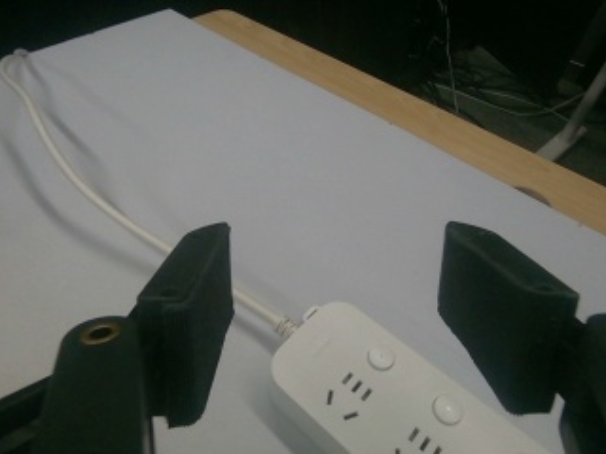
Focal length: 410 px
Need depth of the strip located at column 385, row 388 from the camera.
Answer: 0.217 meters
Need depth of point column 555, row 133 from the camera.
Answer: 1.554 meters
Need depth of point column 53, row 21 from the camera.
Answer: 0.529 meters
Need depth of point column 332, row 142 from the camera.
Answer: 0.406 meters
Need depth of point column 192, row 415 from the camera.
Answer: 0.073 meters
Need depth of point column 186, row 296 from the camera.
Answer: 0.069 meters
